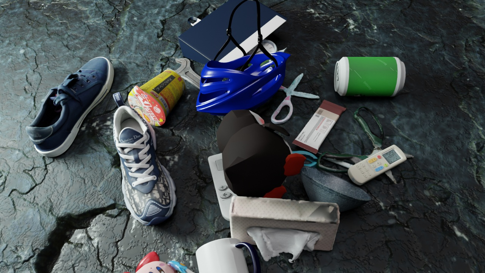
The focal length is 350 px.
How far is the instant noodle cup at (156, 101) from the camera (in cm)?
80.8
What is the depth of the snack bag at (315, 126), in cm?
75.9
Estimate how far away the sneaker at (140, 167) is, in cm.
68.2
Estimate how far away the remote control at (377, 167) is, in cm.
67.3
